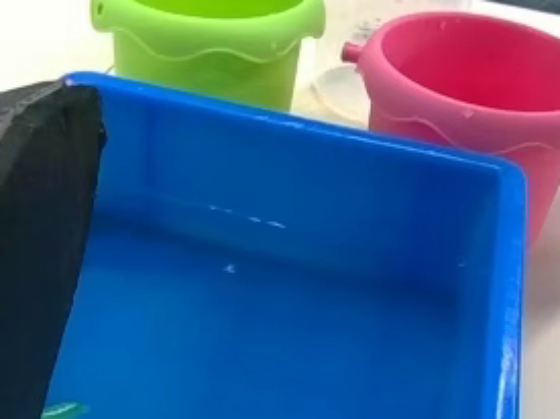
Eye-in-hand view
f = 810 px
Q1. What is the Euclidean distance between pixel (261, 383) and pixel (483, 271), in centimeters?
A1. about 8.7 cm

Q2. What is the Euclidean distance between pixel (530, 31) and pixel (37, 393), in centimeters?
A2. about 34.4 cm

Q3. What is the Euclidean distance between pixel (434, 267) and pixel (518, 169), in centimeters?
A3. about 5.5 cm

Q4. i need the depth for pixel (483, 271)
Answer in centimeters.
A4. about 26.9 cm

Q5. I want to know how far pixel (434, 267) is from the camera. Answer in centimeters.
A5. about 32.6 cm

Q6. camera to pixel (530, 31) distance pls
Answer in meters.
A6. about 0.373 m

